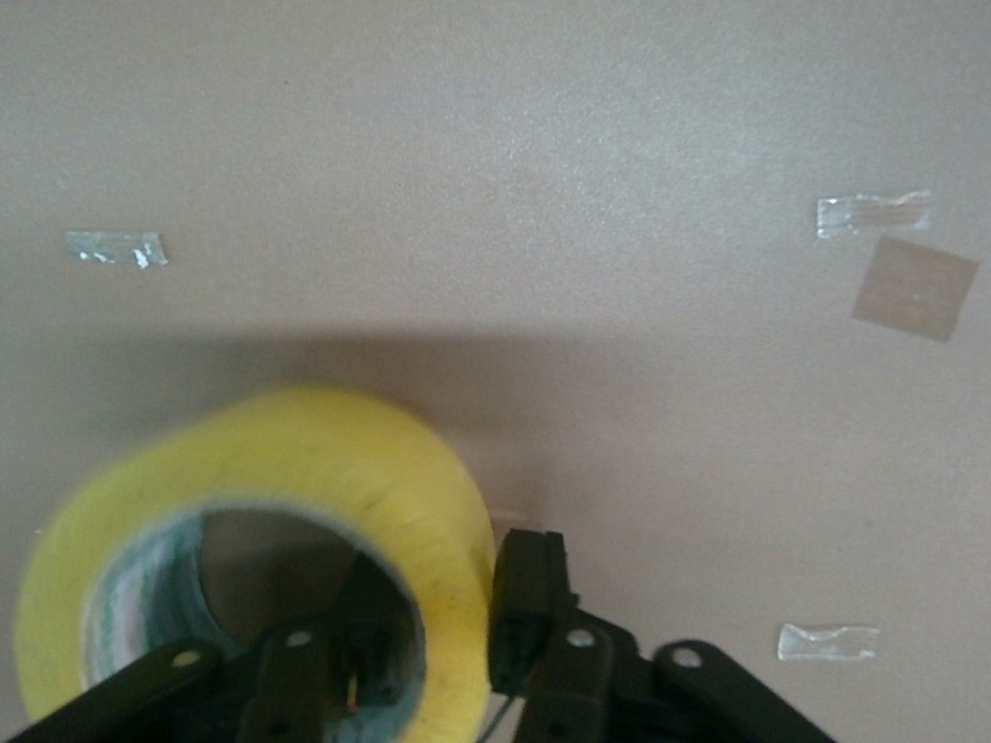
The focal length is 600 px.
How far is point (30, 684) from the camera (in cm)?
13.5
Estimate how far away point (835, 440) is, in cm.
17.4
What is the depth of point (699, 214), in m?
0.164
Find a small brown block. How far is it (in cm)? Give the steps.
Position in the image: (917, 285)
Endpoints: (867, 275), (962, 303)
Span in the image = √((962 − 867)² + (303 − 275)²) = 99 px
Actual span ≈ 2.9 cm
Depth = focal length × actual span / span in the image = 600 × 2.9 / 99 = 17.6 cm
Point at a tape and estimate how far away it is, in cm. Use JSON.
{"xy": [338, 460], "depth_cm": 12.3}
